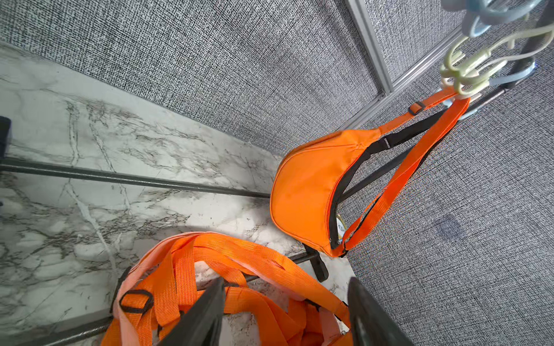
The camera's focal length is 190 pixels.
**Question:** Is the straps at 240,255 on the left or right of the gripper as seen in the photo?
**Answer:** left

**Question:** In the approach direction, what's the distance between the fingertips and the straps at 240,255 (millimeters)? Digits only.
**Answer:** 189

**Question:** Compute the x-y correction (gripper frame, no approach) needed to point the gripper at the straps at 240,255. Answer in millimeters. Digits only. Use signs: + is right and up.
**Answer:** (-77, -187)

